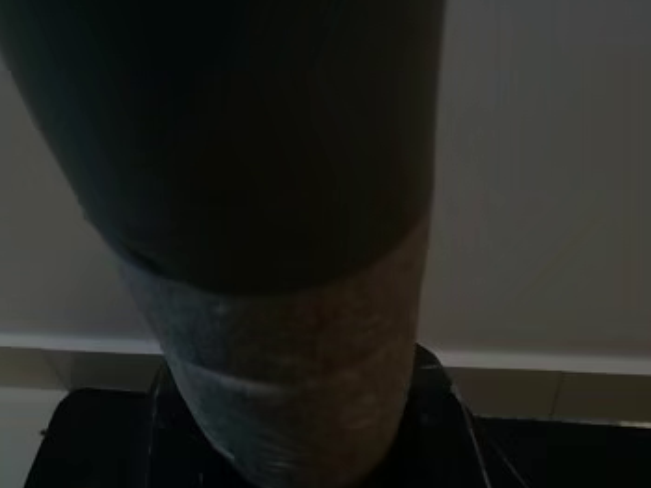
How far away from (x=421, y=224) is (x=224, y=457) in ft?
0.093

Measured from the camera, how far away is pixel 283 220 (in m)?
0.065

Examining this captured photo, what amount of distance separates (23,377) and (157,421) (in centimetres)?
86.2

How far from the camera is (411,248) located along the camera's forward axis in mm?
66

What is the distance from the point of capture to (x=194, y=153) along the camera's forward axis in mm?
61

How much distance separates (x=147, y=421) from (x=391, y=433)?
2.3 cm

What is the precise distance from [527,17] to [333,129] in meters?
0.458

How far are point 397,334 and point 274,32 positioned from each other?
0.027m

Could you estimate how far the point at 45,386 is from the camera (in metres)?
0.860

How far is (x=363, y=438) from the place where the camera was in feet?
0.226

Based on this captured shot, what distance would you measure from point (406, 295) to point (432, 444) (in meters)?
0.015

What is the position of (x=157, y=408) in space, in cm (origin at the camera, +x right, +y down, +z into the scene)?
(-1.6, 1.6, 7.1)

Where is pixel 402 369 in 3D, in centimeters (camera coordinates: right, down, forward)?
(0.7, 1.1, 6.8)

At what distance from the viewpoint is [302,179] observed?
0.208ft

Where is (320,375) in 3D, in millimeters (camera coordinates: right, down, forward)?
(0, 11, 62)

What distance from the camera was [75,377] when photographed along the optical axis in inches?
33.21

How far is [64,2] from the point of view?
0.054 m

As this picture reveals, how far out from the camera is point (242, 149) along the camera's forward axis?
6.1 centimetres
